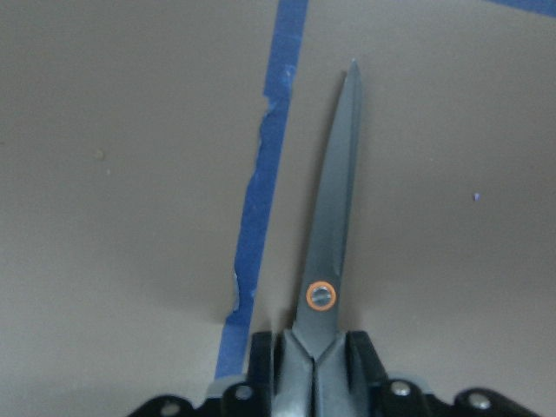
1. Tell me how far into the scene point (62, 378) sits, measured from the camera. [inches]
5.9 in
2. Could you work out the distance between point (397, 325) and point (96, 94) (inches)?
5.5 in
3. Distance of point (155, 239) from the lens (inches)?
5.7 in
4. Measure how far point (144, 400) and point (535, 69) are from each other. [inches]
7.6 in
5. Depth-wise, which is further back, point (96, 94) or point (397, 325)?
Point (397, 325)
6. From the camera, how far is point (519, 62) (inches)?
5.8 in
